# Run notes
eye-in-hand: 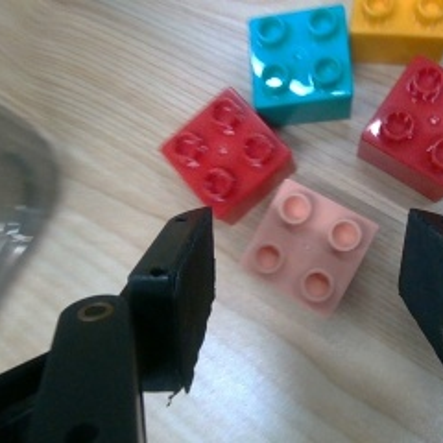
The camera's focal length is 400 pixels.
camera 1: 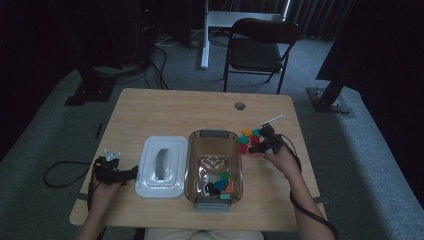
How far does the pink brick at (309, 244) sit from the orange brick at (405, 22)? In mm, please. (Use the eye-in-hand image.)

Approximately 75 mm.

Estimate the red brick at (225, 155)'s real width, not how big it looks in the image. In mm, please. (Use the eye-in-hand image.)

Just about 31 mm.

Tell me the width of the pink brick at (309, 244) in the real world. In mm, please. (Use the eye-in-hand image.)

Close to 31 mm.

